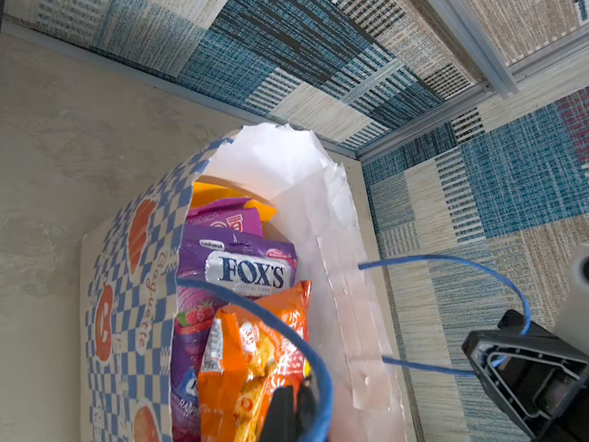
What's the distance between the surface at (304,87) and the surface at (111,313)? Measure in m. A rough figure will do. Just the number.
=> 0.56
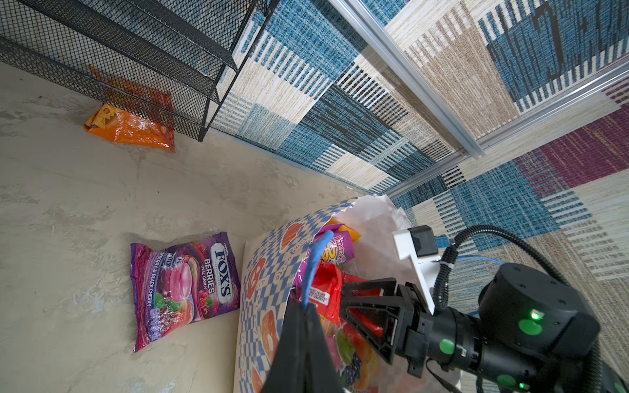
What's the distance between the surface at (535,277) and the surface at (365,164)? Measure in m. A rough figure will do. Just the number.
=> 0.60
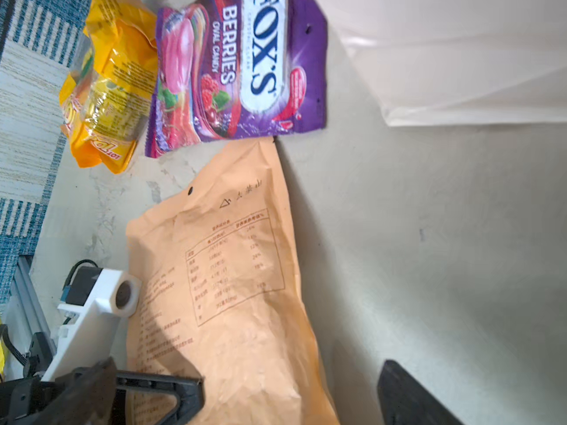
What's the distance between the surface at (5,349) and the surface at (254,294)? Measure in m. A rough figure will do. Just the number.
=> 0.58
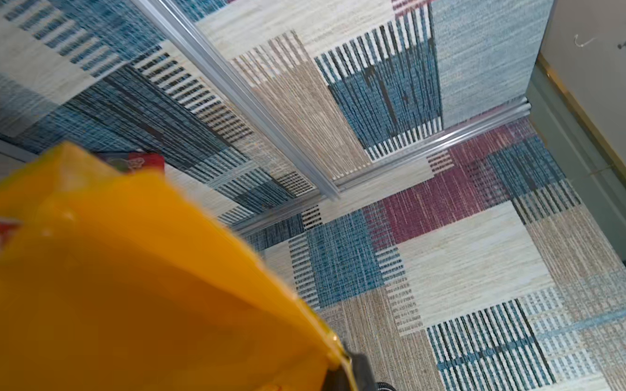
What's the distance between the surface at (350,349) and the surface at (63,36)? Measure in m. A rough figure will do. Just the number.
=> 0.78
